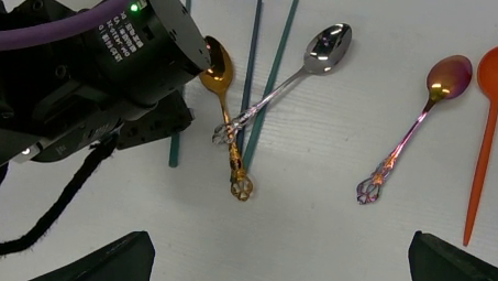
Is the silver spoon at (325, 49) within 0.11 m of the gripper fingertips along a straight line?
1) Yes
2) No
2
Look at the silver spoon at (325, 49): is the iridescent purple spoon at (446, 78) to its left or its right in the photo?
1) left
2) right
2
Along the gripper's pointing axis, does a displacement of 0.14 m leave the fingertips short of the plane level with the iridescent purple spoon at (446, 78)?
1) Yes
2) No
1
